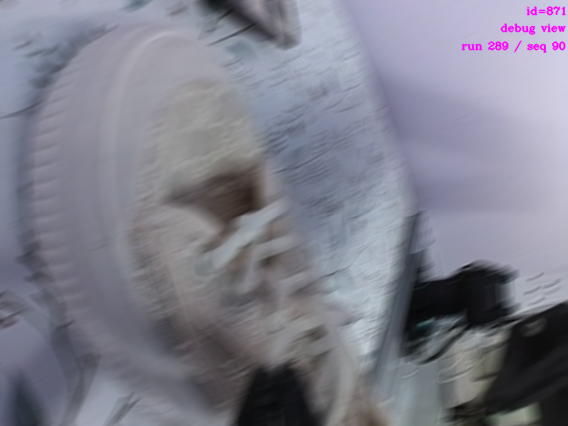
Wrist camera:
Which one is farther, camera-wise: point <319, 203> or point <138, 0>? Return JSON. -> {"answer": "point <319, 203>"}
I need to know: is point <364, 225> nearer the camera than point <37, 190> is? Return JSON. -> {"answer": false}
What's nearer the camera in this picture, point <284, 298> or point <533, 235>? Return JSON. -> {"answer": "point <284, 298>"}
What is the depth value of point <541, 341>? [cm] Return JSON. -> {"answer_cm": 11.5}
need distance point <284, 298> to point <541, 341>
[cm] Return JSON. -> {"answer_cm": 11.5}
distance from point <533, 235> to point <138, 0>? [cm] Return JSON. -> {"answer_cm": 77.3}
